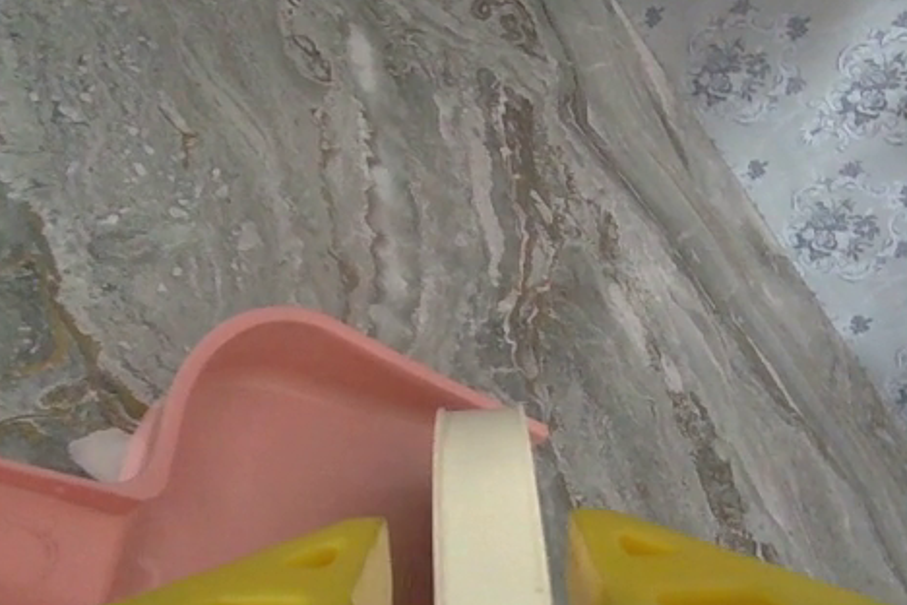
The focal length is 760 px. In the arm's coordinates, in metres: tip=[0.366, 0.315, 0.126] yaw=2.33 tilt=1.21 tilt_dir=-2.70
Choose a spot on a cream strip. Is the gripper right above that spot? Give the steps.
Cream strip: pixel (483, 476)
Going straight down, the gripper lands at: (478, 549)
Offset right in the image ~ 0.000 m
Offset up in the image ~ 0.008 m
Image right, in the arm's axes = (cos(yaw), sin(yaw)) = (cos(2.33), sin(2.33)) = (-0.688, 0.725)
Image up, in the arm's axes = (-sin(yaw), cos(yaw)) = (-0.725, -0.688)
Move = offset right * image right + offset up * image up = 0.000 * (-0.688, 0.725) + 0.008 * (-0.725, -0.688) = (-0.006, -0.006) m
Target = tip + move = (0.366, 0.315) + (-0.006, -0.006) = (0.360, 0.309) m
Length of the move = sqrt((-0.006)**2 + (-0.006)**2) = 0.008 m
Lined up (within 0.02 m)? 0.008 < 0.02, so yes
